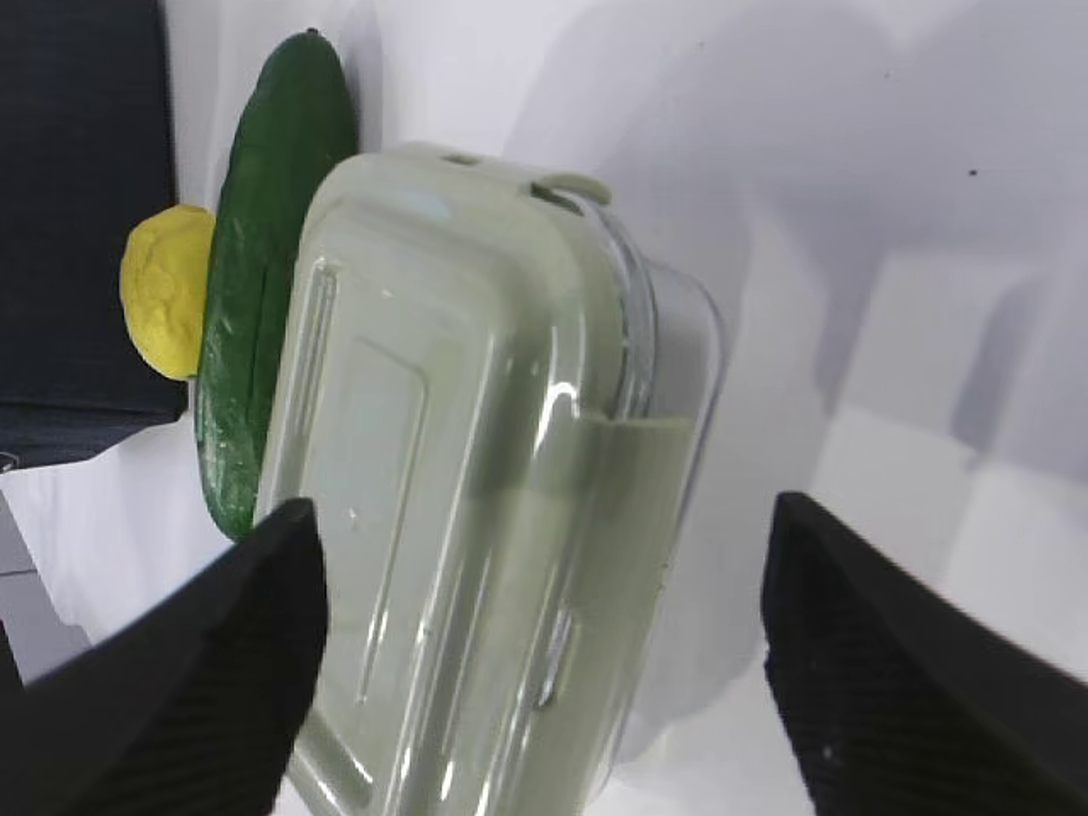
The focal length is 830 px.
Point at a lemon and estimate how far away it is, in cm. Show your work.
Pixel: (167, 289)
Endpoints: (153, 368), (172, 208)
Apparent span = √((172 - 153)² + (368 - 208)²) = 161 px
Real span ≈ 6.4 cm
Depth = focal length × real span / apparent span = 830 × 6.4 / 161 = 33.0 cm
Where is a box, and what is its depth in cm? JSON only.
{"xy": [493, 476], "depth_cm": 14.1}
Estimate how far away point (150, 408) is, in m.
0.391
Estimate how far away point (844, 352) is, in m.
0.158
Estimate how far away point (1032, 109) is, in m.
0.135
